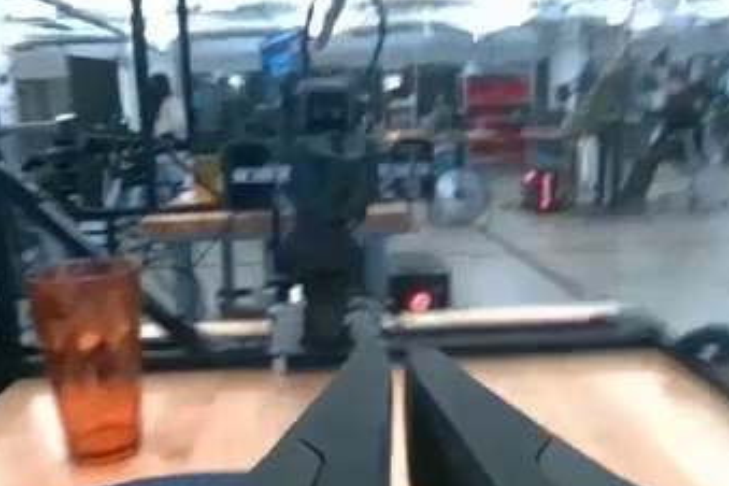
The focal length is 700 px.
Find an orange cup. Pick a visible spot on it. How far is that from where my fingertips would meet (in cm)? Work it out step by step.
Where the fingertips would meet: pixel (396, 387), depth ≈ 10.9 cm
Orange cup: pixel (84, 293), depth ≈ 54.8 cm
Ahead = object depth - fingertip depth = 54.8 - 10.9 = 43.9 cm
Right of the fingertips ≈ -20.3 cm
Down from the fingertips ≈ 0.1 cm
Total distance = √(ahead² + right² + down²) = √(43.9² + (-20.3)² + 0.1²) = 48.4 cm
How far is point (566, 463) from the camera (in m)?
0.068
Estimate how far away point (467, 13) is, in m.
4.960
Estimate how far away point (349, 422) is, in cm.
7.7
